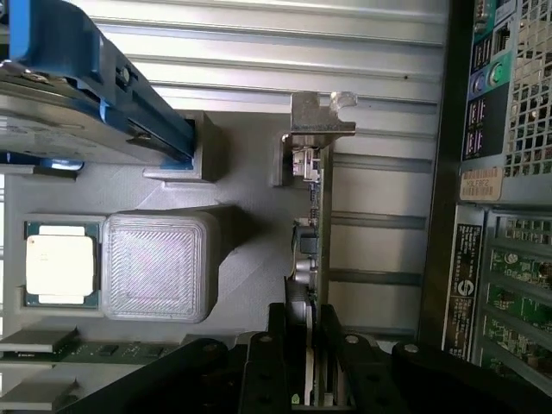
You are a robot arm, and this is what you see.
pixel [467, 93] camera depth = 21.3 centimetres
nearer of pixel [134, 290] and pixel [487, 35] = pixel [134, 290]
depth to pixel [169, 178] = 19.5 centimetres
